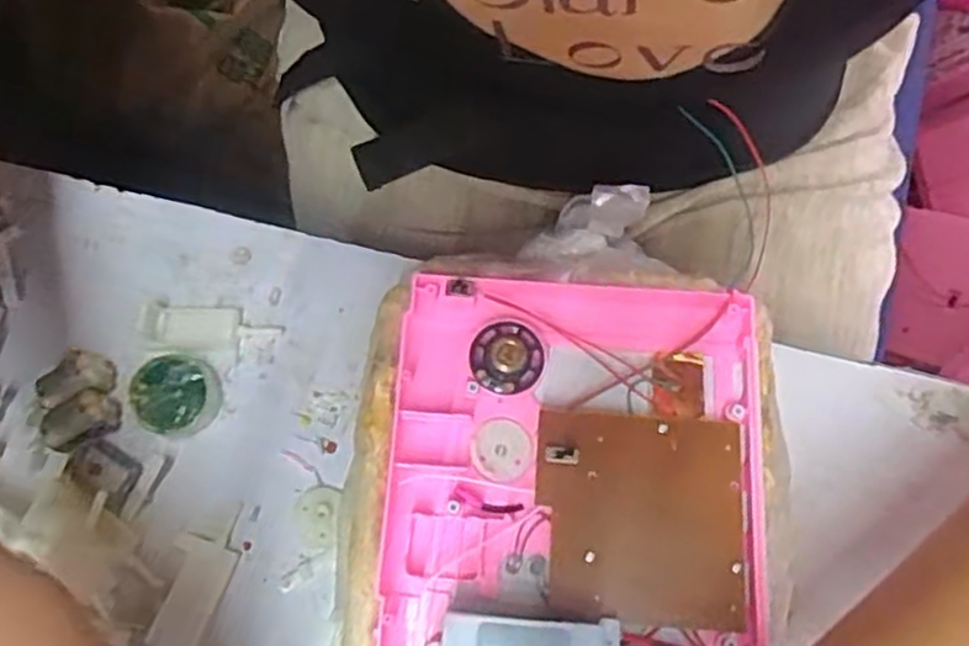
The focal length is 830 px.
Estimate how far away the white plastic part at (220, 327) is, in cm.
35.8
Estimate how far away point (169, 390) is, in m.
0.335
